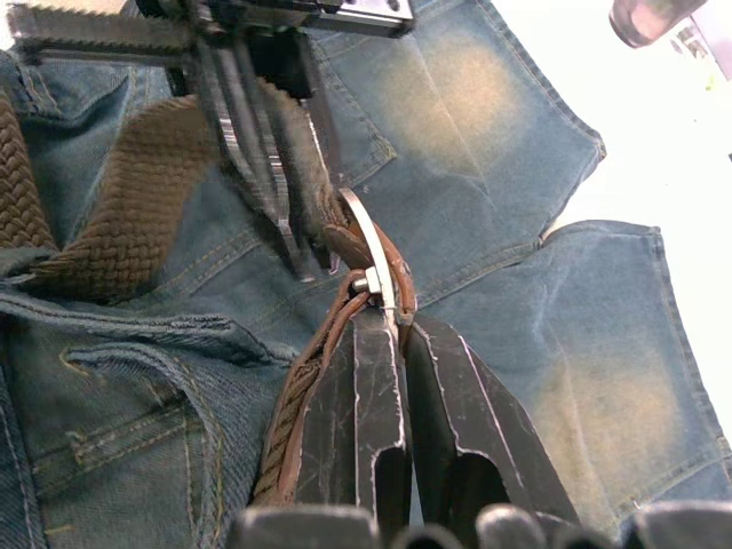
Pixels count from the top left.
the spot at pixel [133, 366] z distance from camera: 0.156 m
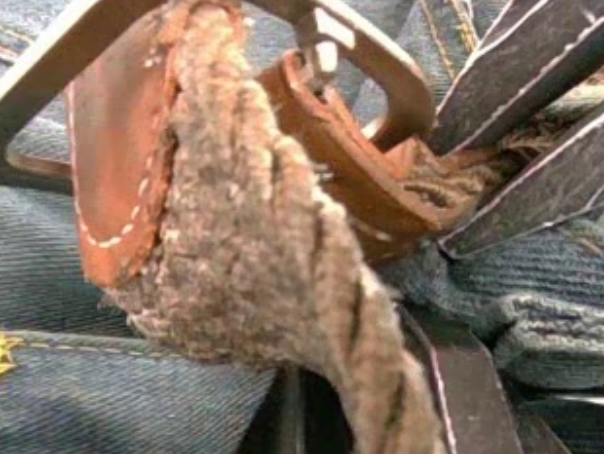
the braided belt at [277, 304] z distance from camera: 0.065 m
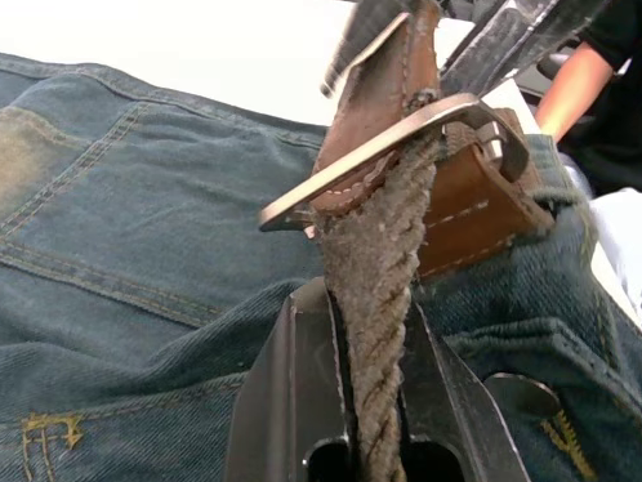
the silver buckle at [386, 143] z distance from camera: 0.072 m
